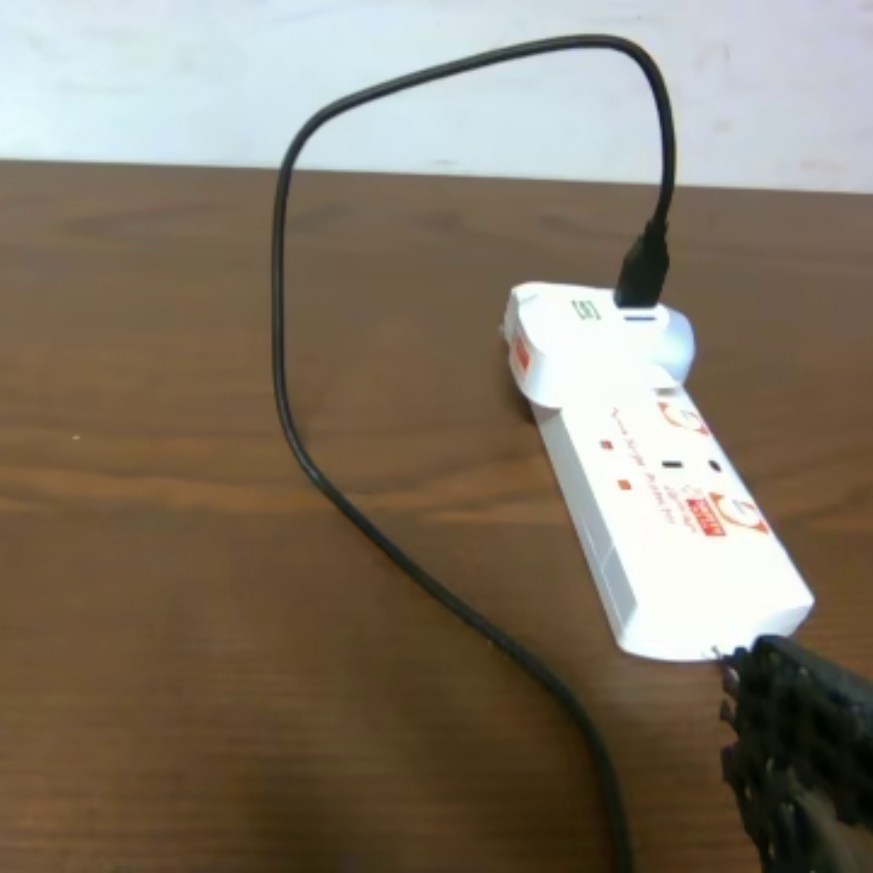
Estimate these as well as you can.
<question>Tell me how wide the adapter seen at <702, 585> is. I need it in cm. Just the number.</question>
<answer>5.6</answer>
